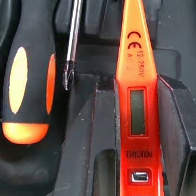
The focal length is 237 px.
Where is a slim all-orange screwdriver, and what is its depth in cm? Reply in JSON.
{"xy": [132, 55], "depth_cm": 9.6}
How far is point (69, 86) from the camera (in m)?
0.12
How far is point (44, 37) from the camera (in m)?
0.12
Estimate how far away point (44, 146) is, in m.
0.12
